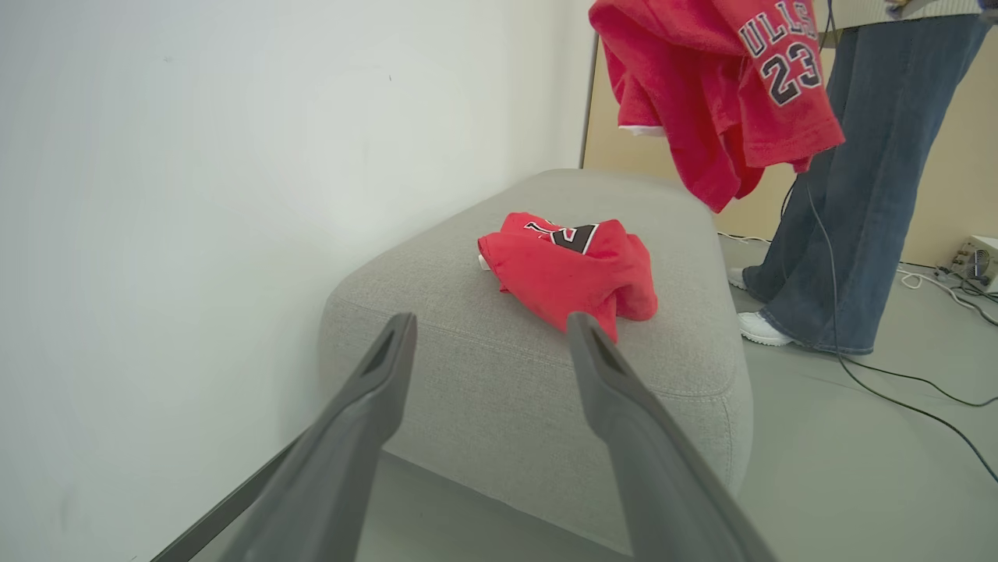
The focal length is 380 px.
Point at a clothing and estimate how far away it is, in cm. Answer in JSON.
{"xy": [570, 270], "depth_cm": 38.7}
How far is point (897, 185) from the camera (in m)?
0.753
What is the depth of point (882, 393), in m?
0.834
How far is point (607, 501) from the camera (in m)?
0.395
